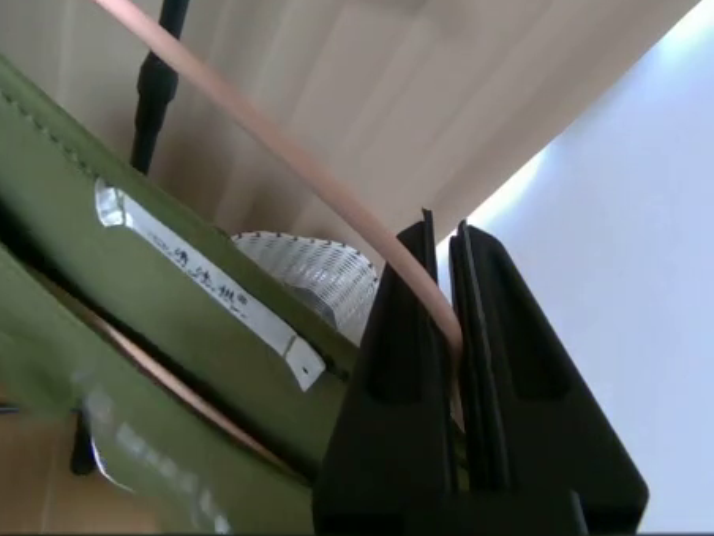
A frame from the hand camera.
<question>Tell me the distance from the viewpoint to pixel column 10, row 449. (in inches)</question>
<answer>Approximately 38.7in.</answer>
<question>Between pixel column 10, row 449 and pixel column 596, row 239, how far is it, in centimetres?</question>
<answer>Approximately 116.1cm.</answer>
